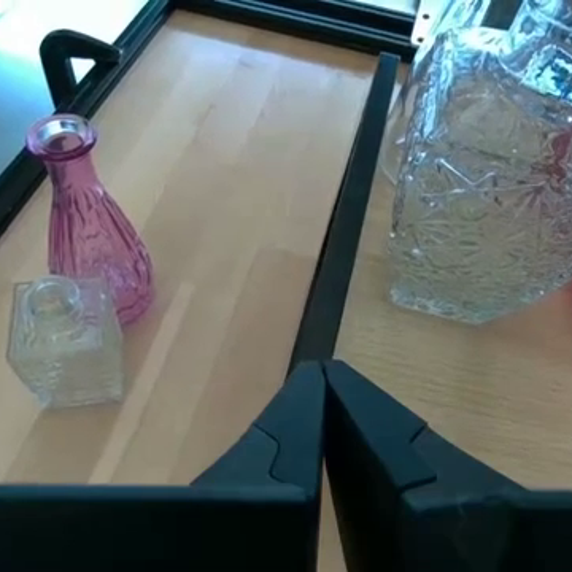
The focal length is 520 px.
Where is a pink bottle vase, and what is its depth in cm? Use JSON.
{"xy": [88, 223], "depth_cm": 30.1}
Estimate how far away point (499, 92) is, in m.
0.141
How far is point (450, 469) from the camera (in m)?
0.062
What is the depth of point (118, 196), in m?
0.433
